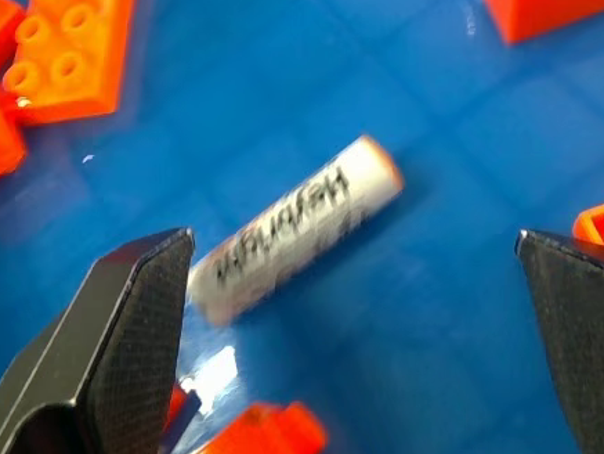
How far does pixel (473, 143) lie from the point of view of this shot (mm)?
120 mm.

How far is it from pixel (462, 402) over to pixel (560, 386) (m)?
0.019 m.

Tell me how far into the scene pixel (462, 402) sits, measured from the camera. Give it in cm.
10.2 cm.

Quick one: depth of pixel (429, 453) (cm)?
10.0 cm.

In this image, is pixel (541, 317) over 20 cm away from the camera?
Nope.

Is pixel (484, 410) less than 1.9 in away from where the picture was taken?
Nope.

